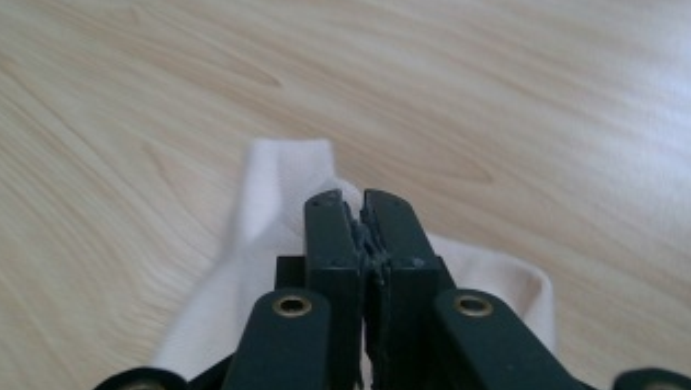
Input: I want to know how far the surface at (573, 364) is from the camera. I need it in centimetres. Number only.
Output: 13.9
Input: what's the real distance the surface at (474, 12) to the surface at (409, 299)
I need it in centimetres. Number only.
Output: 19.1
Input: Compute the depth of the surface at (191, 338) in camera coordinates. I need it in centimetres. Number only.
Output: 13.6
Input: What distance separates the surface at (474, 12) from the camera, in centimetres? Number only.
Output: 23.1
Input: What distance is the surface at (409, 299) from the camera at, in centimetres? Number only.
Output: 7.8
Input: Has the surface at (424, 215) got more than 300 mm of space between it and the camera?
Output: nope
